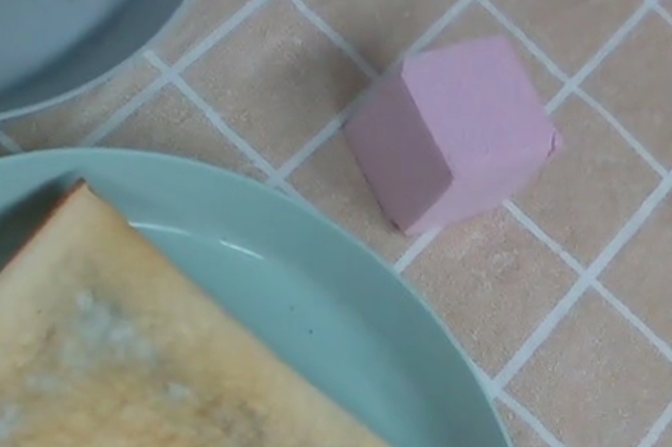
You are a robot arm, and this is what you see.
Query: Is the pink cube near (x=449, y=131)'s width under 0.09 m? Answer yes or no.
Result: Yes
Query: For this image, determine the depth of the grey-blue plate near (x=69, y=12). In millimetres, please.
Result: 362 mm
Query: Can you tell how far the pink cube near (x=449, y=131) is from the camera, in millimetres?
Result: 342 mm
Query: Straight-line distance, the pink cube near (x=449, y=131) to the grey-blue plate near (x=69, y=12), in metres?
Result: 0.103 m
